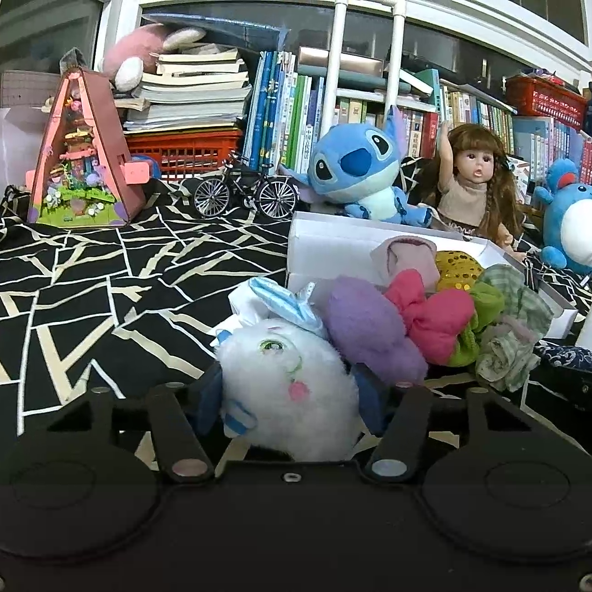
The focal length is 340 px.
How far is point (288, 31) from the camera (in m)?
0.668
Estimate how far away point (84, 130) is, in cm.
40.0
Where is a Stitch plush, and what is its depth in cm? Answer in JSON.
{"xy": [355, 159], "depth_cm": 47.2}
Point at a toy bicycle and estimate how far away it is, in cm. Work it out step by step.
Position in the image: (272, 196)
Edges: (199, 184), (294, 186)
Size in pixels = sqrt((294 - 199)^2 + (186 - 184)^2) = 95 px
Physical size ≈ 16.1 cm
Distance = focal length * physical size / size in pixels = 340 * 16.1 / 95 = 57.6 cm
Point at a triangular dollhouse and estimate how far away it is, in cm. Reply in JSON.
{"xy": [84, 179], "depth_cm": 42.9}
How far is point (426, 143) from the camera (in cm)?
58.5
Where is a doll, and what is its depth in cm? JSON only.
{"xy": [469, 183], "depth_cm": 51.5}
